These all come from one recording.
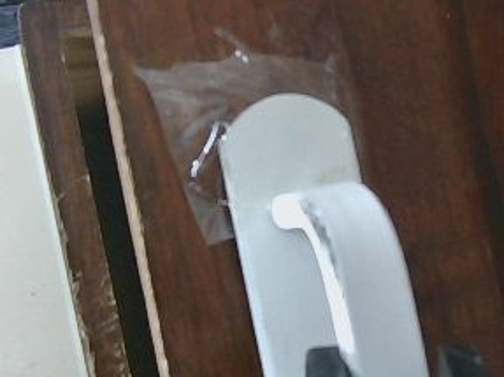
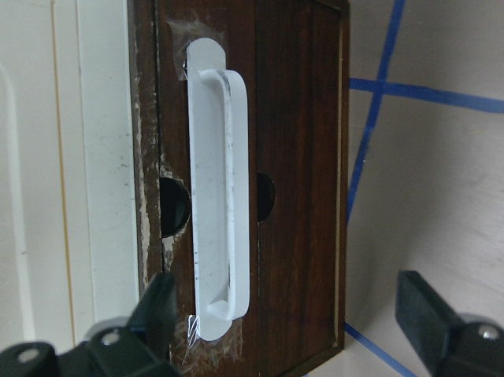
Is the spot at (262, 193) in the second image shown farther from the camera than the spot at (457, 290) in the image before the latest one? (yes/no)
Yes.

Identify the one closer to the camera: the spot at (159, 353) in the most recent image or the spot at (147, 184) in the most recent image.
The spot at (159, 353) in the most recent image.

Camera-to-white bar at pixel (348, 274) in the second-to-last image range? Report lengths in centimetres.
About 15 cm.

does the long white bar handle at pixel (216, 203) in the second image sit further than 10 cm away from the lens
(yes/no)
Yes.

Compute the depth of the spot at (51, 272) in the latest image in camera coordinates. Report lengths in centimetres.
About 21 cm.

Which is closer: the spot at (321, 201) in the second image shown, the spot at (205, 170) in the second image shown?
The spot at (205, 170) in the second image shown.

